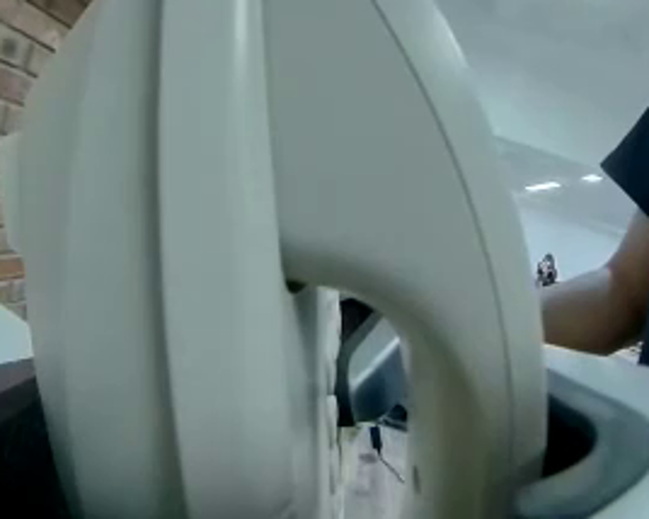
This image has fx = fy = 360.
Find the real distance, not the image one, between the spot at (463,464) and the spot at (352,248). The spot at (352,248) lies at a distance from the spot at (463,464) of about 50mm.
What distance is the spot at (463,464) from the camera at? From where the picture was taken, the spot at (463,464) is about 69mm away.
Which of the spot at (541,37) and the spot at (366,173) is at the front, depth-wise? Between the spot at (541,37) and the spot at (366,173), the one more in the foreground is the spot at (366,173).
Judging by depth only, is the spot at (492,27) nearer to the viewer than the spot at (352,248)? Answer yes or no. no
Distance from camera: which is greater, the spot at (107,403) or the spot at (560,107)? Comparing the spot at (107,403) with the spot at (560,107), the object at greater depth is the spot at (560,107).
